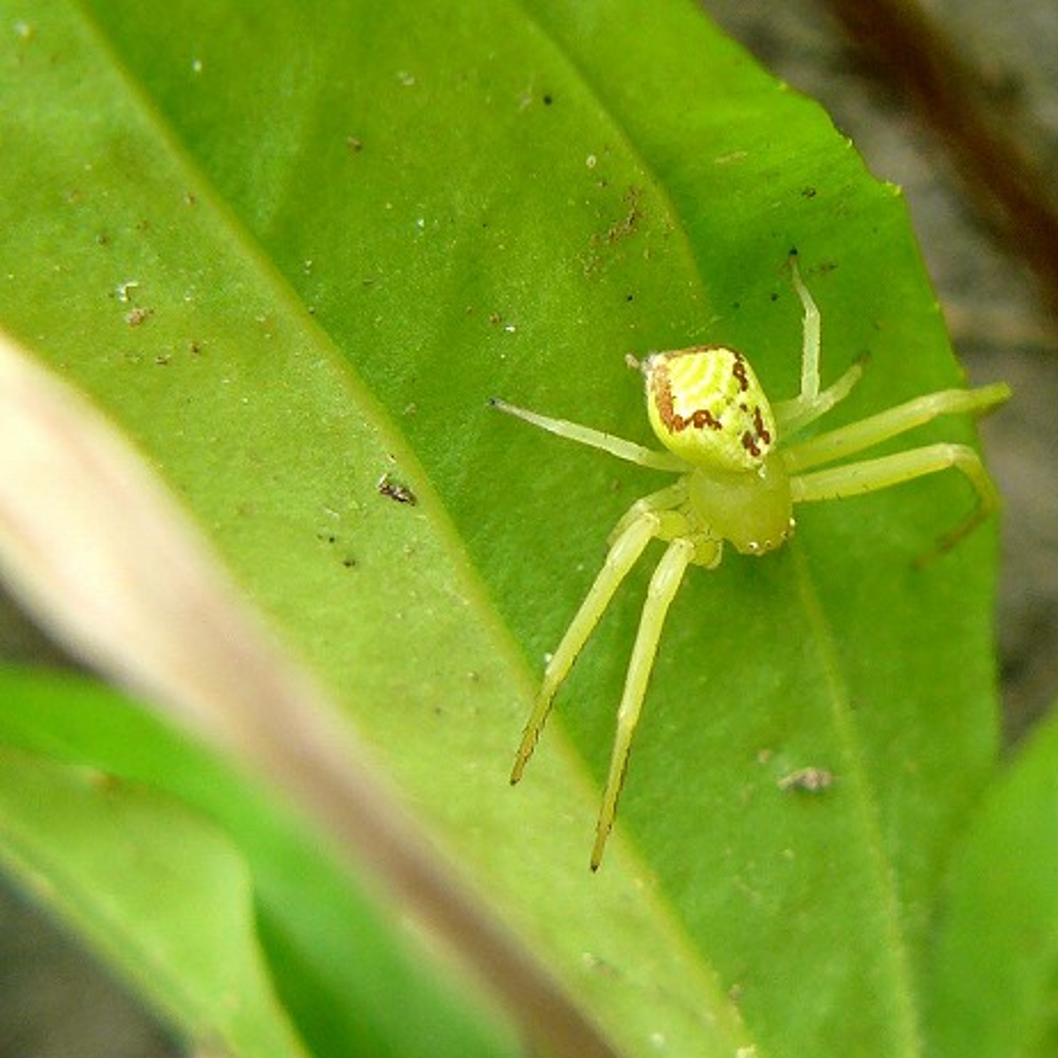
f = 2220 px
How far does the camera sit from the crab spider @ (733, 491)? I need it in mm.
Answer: I'd say 63 millimetres.
